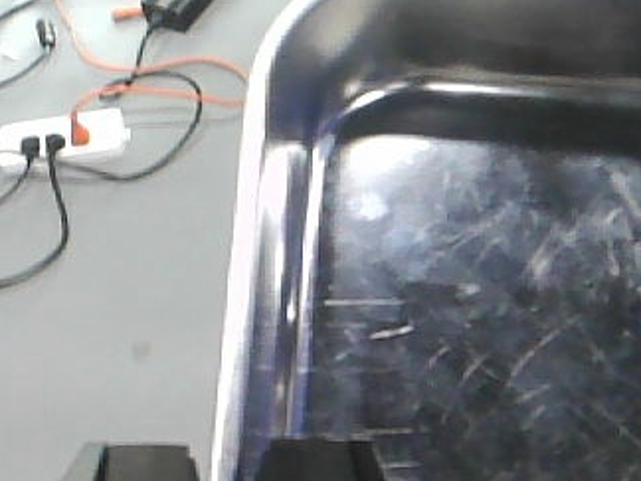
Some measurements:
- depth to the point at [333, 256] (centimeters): 16.4
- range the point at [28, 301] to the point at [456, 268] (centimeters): 121.9
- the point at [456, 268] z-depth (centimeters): 16.6
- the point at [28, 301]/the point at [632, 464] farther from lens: point at [28, 301]
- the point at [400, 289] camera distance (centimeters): 16.4
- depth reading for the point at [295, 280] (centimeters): 15.9
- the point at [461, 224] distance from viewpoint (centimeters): 16.9
